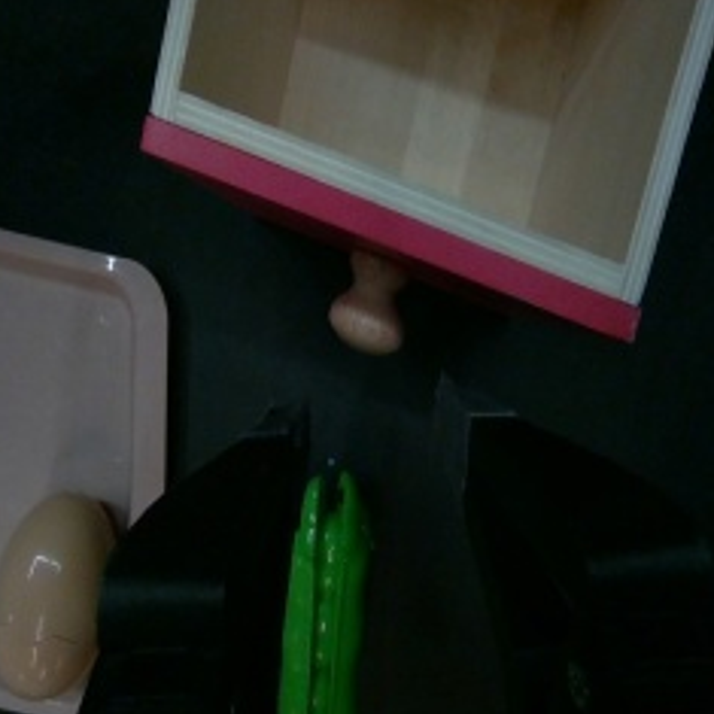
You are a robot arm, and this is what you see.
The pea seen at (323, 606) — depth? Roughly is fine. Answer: About 7 in
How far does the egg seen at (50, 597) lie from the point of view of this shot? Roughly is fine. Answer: About 7 in
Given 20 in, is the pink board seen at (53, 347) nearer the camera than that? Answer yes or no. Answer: Yes
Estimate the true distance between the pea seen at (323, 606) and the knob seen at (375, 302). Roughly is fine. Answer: About 3 in
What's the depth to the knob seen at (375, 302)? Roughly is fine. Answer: About 7 in
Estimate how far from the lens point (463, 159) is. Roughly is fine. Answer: About 8 in
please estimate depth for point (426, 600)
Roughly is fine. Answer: About 9 in
